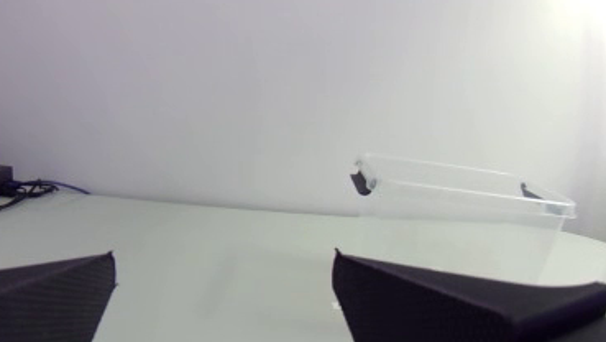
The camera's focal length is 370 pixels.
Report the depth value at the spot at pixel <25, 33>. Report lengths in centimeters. 62.7 cm
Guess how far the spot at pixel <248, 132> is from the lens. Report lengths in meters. 0.775 m
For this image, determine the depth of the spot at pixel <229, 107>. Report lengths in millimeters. 756 mm
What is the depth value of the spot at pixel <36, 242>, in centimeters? 46.2 cm
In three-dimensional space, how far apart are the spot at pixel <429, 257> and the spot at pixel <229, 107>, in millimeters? 519 mm
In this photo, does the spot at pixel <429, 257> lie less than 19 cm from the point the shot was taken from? No
